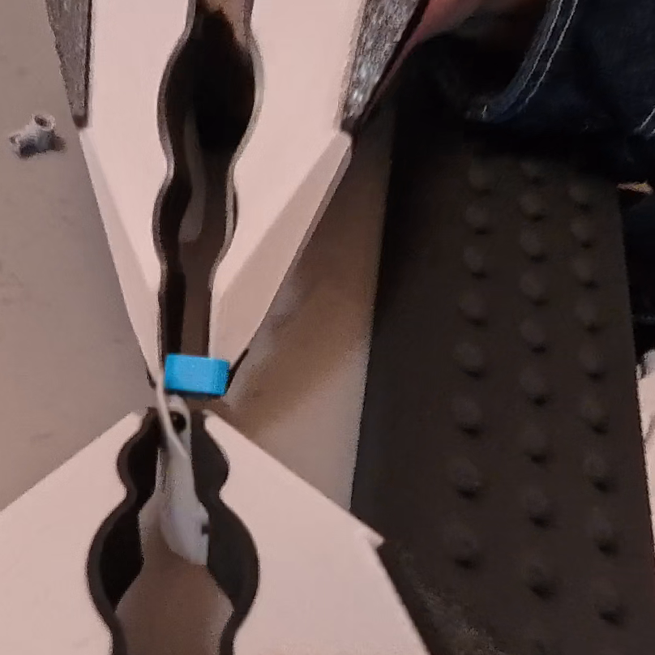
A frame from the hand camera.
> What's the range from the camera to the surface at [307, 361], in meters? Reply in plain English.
From where the picture was taken, the surface at [307, 361] is about 0.218 meters away.
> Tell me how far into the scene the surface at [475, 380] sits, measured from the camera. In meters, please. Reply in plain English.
Seen from the camera, the surface at [475, 380] lies at a depth of 0.220 meters.
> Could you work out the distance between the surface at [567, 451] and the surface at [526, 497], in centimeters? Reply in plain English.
In the real scene, the surface at [567, 451] and the surface at [526, 497] are separated by 2.7 centimeters, point to point.
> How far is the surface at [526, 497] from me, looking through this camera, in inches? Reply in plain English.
The z-distance from the camera to the surface at [526, 497] is 7.9 inches.
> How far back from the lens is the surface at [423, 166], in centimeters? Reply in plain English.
From where the picture was taken, the surface at [423, 166] is about 28.1 centimeters away.
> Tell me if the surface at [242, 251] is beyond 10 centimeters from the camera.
yes
